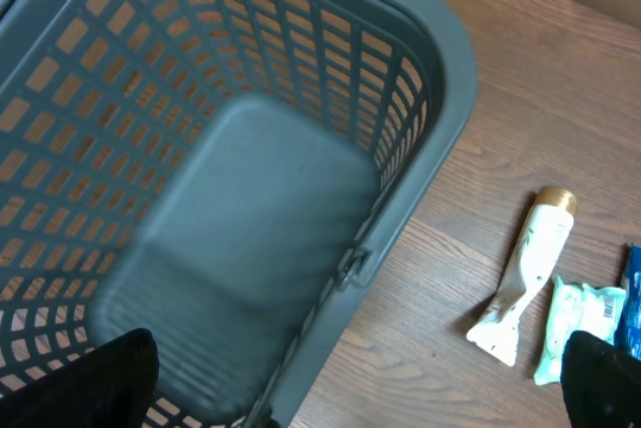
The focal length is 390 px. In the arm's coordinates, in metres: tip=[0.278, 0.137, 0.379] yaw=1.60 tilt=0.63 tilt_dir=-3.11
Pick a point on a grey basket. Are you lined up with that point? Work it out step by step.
Grey basket: at (449, 107)
Where the gripper would land, going straight down: (353, 319)
Offset right in the image ≈ 0.048 m
Offset up in the image ≈ 0.104 m
Image right, in the arm's axes = (cos(yaw), sin(yaw)) = (cos(1.60), sin(1.60)) = (-0.029, 1.000)
Image up, in the arm's axes = (-sin(yaw), cos(yaw)) = (-1.000, -0.029)
Move = offset right × image right + offset up × image up = 0.048 × (-0.029, 1.000) + 0.104 × (-1.000, -0.029) = (-0.105, 0.045) m
New position = tip + move = (0.278, 0.137) + (-0.105, 0.045) = (0.173, 0.182) m
Length of the move = √((-0.105)² + 0.045²) = 0.114 m
Lined up (within 0.02 m)? 0.114 ≥ 0.02, so no
